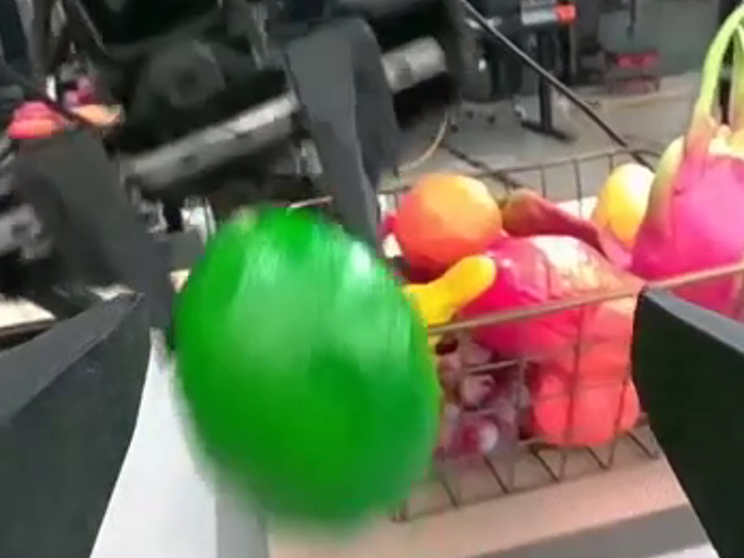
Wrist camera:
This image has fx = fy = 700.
Looking at the image, does the pink dragon fruit near (723, 219) sit to the right of the end effector? Reply YES or NO.
YES

Along the direction of approach, how far does the pink dragon fruit near (723, 219) lie ahead of the tips?
0.221 m

left or right of the gripper, the basket near (516, 462)?
Right

What's the along-axis gap between the gripper tips and the basket near (516, 462)?
0.211 m

wrist cam says up or down from the gripper axis for the basket near (516, 462)?
Down

